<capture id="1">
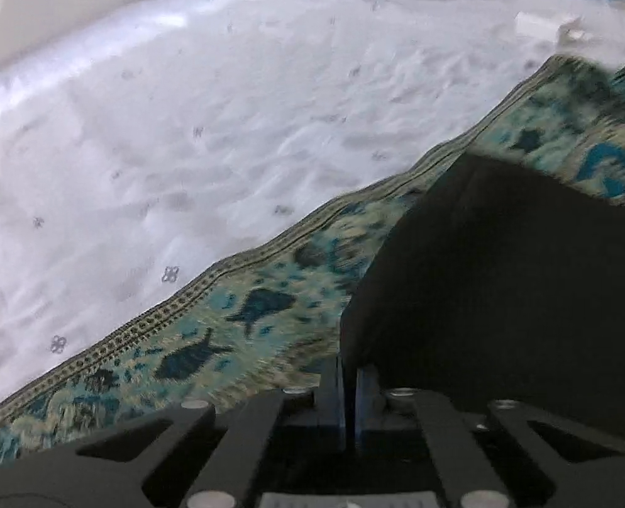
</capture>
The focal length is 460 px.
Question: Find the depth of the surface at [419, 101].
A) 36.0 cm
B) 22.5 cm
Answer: A) 36.0 cm

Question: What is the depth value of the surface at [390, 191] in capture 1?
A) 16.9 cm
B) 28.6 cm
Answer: B) 28.6 cm

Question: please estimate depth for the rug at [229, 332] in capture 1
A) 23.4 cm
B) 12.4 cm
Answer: A) 23.4 cm

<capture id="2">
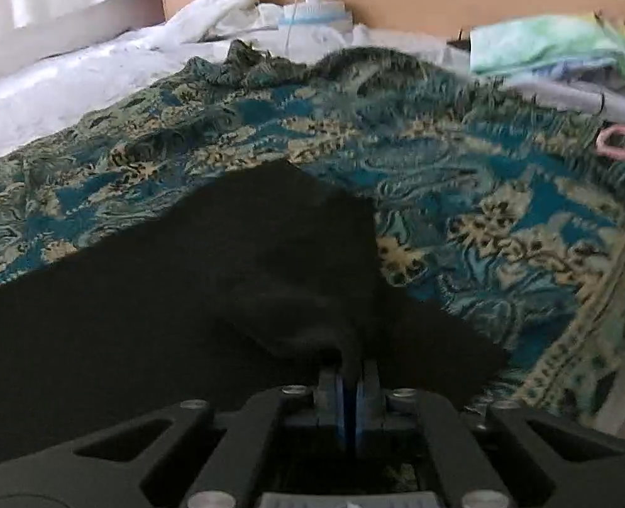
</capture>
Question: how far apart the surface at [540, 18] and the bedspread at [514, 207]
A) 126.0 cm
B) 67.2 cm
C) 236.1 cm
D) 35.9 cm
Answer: D) 35.9 cm

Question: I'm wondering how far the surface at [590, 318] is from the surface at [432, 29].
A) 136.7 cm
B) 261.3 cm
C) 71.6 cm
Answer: C) 71.6 cm

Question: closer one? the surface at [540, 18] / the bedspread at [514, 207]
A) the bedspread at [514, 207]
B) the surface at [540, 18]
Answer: A) the bedspread at [514, 207]

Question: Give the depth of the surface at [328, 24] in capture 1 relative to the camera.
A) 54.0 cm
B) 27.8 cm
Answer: A) 54.0 cm

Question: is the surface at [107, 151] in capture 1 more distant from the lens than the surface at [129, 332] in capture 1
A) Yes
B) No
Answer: A) Yes

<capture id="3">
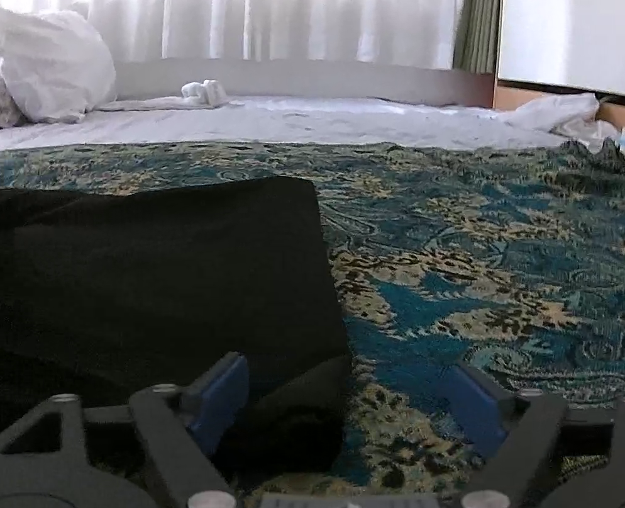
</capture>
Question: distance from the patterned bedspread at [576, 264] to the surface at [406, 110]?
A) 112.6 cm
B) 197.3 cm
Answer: A) 112.6 cm

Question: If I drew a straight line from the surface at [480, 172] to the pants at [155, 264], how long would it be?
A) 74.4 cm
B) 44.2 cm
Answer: B) 44.2 cm

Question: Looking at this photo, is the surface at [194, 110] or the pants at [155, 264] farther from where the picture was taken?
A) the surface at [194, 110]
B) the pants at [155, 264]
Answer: A) the surface at [194, 110]

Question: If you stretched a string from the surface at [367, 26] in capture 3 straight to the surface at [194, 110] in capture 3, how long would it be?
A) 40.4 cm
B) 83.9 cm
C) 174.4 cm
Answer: B) 83.9 cm

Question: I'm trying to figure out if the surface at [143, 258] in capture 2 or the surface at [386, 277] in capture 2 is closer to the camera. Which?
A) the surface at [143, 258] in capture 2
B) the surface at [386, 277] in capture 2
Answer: B) the surface at [386, 277] in capture 2

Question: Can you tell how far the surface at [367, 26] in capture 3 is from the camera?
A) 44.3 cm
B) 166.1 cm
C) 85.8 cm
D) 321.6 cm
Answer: B) 166.1 cm

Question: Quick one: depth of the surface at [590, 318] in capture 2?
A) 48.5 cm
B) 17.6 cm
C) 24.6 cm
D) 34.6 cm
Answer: B) 17.6 cm

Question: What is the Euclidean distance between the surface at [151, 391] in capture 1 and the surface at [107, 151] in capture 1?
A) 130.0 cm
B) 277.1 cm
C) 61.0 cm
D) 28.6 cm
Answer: D) 28.6 cm

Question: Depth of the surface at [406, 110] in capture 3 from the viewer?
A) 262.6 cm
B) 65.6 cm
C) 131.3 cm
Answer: C) 131.3 cm

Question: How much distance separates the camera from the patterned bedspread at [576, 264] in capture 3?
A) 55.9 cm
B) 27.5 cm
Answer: B) 27.5 cm

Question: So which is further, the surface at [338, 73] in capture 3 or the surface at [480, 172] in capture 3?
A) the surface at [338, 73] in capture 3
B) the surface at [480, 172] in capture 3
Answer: A) the surface at [338, 73] in capture 3

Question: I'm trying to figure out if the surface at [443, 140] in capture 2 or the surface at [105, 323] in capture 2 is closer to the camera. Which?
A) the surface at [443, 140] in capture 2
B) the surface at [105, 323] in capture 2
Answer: B) the surface at [105, 323] in capture 2

